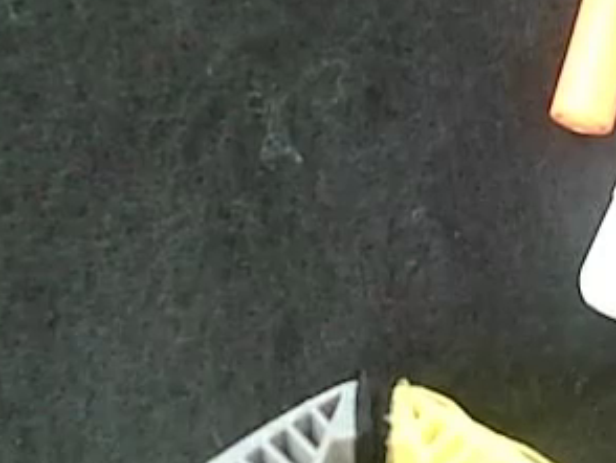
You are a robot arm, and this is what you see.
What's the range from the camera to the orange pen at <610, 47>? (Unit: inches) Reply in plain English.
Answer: The z-distance from the camera to the orange pen at <610, 47> is 5.6 in.
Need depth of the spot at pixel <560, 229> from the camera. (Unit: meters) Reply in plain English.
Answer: The spot at pixel <560, 229> appears at a camera distance of 0.147 m.
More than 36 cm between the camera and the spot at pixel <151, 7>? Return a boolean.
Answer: false
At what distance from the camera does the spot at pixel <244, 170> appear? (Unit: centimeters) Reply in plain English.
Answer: The distance between the lens and the spot at pixel <244, 170> is 15.2 cm.
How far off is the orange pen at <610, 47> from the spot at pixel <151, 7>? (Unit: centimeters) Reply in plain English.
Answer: As the crow flies, the spot at pixel <151, 7> to the orange pen at <610, 47> is 7.3 cm.
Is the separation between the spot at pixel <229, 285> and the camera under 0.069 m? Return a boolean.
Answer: false
